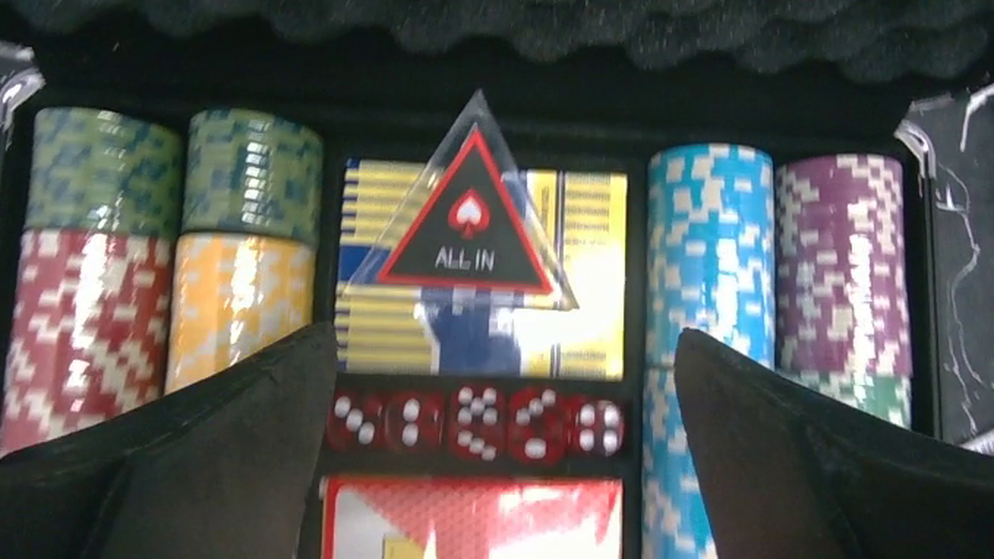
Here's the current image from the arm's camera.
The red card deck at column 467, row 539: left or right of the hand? Left.
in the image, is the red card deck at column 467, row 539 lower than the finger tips Yes.
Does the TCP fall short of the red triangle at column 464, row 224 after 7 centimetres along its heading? no
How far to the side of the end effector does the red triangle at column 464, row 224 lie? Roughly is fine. Probably 1 centimetre left.
